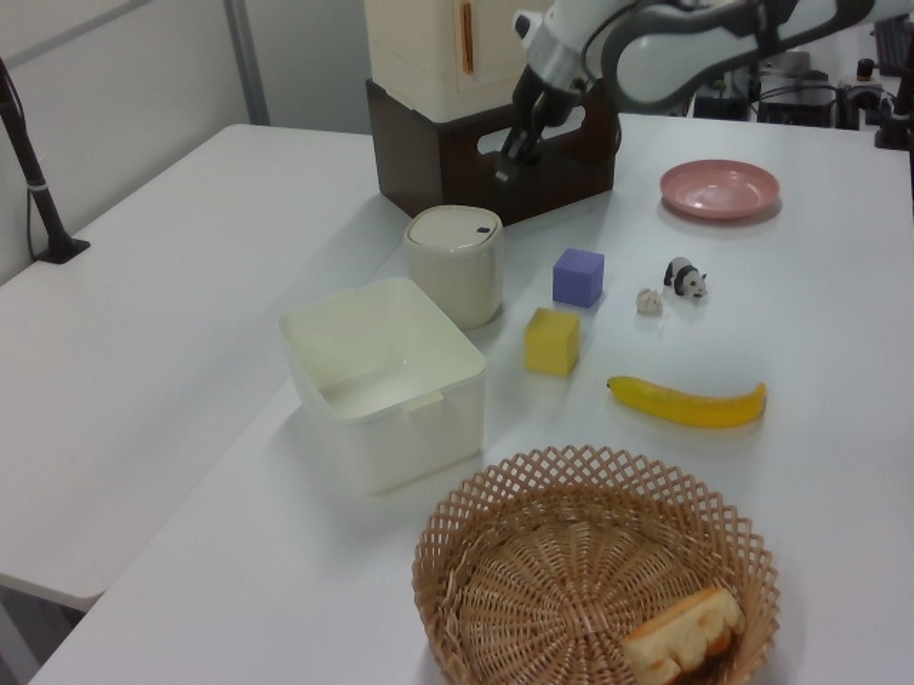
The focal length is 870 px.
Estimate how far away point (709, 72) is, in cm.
86.4
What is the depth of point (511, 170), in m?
1.09
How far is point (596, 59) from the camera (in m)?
0.98
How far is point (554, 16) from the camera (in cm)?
97.1
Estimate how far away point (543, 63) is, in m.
0.99
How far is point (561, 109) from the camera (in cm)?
103.3
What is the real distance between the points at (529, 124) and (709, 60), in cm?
25.1
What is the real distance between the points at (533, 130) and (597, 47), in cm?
12.6
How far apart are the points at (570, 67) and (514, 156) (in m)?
0.12
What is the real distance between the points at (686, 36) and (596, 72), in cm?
16.5
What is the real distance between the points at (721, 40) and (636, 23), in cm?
8.5
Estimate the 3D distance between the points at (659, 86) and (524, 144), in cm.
22.8
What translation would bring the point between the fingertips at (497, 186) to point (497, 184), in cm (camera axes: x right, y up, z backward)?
-0.1, -0.1, 1.7
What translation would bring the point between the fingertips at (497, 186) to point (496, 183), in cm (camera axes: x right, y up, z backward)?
-0.3, 0.1, 1.7
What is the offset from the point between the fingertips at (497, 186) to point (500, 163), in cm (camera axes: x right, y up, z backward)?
0.0, 1.6, 6.8
